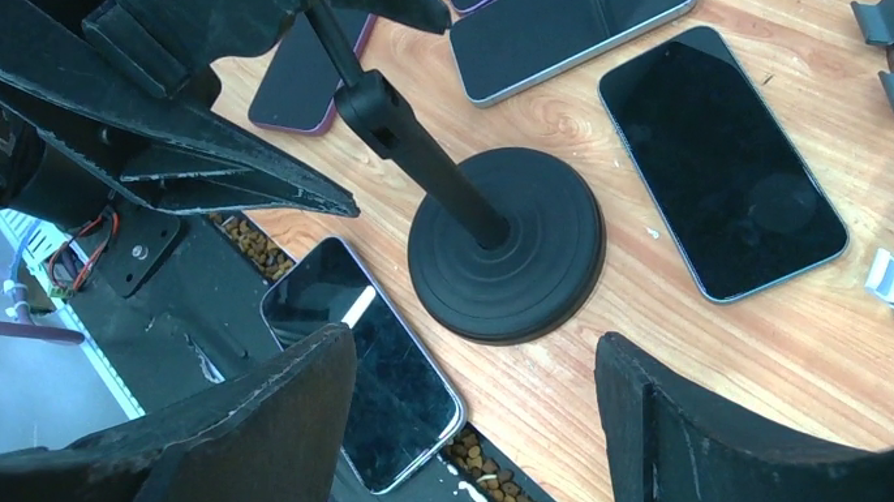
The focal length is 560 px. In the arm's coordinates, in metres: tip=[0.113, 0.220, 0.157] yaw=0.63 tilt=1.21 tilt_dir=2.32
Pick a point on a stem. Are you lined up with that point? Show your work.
Stem: pixel (424, 155)
Going straight down, the gripper lands at: (577, 391)
Gap right in the image ≈ -0.035 m
Gap up in the image ≈ 0.080 m
Image right, in the arm's axes = (cos(yaw), sin(yaw)) = (cos(0.63), sin(0.63)) = (0.808, 0.589)
Image up, in the arm's axes = (-sin(yaw), cos(yaw)) = (-0.589, 0.808)
Move = gap right × image right + gap up × image up = -0.035 × (0.808, 0.589) + 0.080 × (-0.589, 0.808) = (-0.075, 0.044) m
New position = tip + move = (0.113, 0.220) + (-0.075, 0.044) = (0.038, 0.264) m
Distance to move = √((-0.075)² + 0.044²) = 0.087 m
Lined up (within 0.02 m)? 0.087 ≥ 0.02, so no
